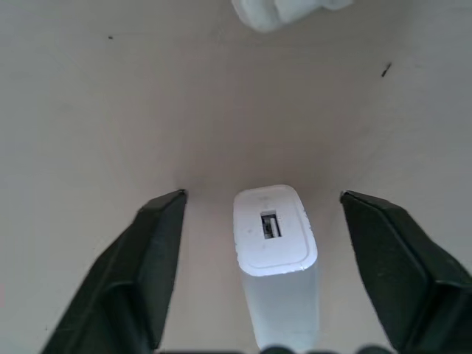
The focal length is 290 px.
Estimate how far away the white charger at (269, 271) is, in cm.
8.4
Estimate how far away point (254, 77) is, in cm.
8.6
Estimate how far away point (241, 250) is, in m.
0.088
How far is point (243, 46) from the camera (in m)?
0.081
